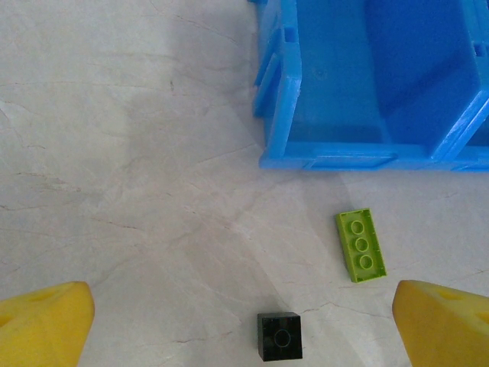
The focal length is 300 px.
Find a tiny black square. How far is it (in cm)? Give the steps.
Pixel: (279, 329)
Edges: (258, 337), (300, 335)
Size in pixels = √((300 - 258)² + (337 - 335)²) = 42 px
Real size ≈ 3.4 cm
Distance = focal length × real size / size in pixels = 300 × 3.4 / 42 = 24.3 cm
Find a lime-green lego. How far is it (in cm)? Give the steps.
Pixel: (364, 260)
Edges: (351, 212), (369, 279)
Size in pixels = √((369 - 351)² + (279 - 212)²) = 69 px
Real size ≈ 6.3 cm
Distance = focal length × real size / size in pixels = 300 × 6.3 / 69 = 27.4 cm
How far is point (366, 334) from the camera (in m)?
0.269
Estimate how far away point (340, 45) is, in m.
0.333
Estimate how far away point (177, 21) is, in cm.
30.9
